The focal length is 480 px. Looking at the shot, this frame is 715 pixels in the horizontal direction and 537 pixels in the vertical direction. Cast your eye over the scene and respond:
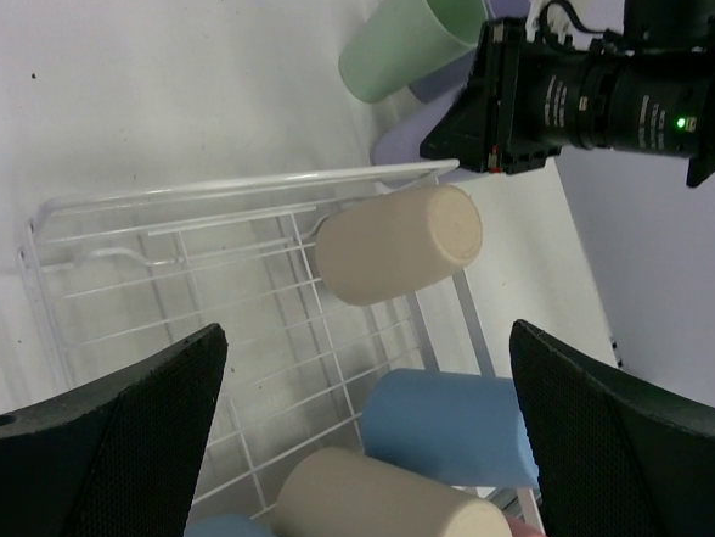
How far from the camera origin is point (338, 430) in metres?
0.387

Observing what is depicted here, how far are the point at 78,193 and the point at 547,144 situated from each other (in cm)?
31.4

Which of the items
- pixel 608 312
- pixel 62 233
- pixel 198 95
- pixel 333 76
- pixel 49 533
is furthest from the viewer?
pixel 608 312

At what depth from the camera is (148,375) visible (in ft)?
0.331

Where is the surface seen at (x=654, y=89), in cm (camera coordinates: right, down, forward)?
(15.9, -9.5, 24.8)

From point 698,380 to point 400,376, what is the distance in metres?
0.591

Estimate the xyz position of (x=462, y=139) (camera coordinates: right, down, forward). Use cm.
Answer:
(7.8, -9.6, 35.3)

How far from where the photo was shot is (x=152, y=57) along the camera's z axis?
360 mm

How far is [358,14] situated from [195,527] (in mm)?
490

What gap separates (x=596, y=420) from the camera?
0.089m

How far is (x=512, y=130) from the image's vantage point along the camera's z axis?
0.310 metres

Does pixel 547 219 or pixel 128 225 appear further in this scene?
pixel 547 219

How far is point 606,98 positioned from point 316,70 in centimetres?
27.7

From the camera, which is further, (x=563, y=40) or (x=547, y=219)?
(x=547, y=219)

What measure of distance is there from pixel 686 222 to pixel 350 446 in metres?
0.581

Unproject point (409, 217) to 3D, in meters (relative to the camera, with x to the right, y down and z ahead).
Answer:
(0.032, -0.031, 0.292)

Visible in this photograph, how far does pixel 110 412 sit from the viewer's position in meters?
0.085

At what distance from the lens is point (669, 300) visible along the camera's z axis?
69.4 centimetres

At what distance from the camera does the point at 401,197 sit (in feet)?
0.999

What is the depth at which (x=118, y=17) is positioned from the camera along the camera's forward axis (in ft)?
1.151

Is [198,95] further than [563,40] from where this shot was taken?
Yes

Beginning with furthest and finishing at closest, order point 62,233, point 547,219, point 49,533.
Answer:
point 547,219, point 62,233, point 49,533

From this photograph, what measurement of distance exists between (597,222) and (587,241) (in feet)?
0.118
